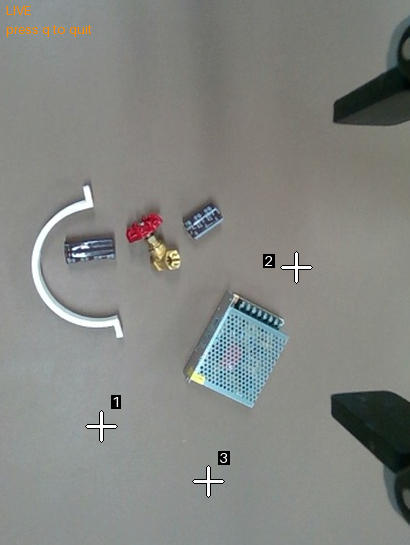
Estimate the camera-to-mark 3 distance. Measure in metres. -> 0.682m.
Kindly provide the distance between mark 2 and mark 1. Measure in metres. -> 0.350m.
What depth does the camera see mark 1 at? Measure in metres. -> 0.631m.
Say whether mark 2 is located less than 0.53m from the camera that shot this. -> No.
